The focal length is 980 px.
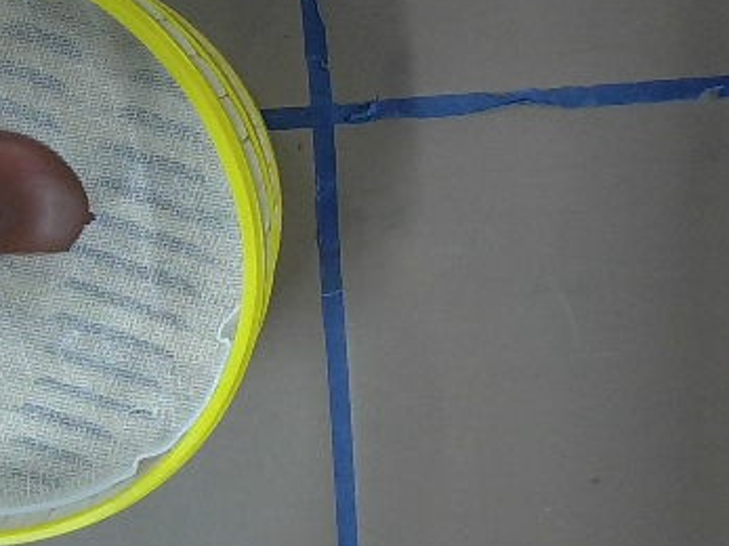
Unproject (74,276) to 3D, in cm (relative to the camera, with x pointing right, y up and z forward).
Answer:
(-11.3, -0.1, 37.5)

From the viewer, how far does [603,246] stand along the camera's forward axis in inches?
18.34

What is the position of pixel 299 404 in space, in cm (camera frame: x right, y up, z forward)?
(-3.2, -6.4, 47.7)

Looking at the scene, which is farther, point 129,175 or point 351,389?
point 351,389

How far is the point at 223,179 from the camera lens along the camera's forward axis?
366 mm

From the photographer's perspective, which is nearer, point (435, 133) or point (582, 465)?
point (435, 133)

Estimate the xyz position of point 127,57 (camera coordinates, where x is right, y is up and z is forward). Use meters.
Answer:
(-0.088, 0.080, 0.358)

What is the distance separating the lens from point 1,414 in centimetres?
38.3

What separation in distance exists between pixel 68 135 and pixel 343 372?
0.590 ft

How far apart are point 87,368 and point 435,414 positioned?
178 millimetres

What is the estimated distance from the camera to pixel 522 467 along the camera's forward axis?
1.595 feet

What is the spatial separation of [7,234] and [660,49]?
0.295 meters

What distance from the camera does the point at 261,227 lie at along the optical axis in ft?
1.132

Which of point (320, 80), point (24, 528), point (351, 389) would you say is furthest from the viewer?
point (351, 389)

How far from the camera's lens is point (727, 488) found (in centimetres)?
49.1

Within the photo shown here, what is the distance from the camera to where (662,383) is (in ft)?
1.574

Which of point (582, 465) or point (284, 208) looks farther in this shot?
point (582, 465)

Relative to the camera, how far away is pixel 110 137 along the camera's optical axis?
1.199ft

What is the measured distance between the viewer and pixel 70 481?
0.383 meters

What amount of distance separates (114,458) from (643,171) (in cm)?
26.9

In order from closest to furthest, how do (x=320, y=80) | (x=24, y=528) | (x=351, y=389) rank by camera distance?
1. (x=24, y=528)
2. (x=320, y=80)
3. (x=351, y=389)

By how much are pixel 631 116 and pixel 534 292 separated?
92 millimetres

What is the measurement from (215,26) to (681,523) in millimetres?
331
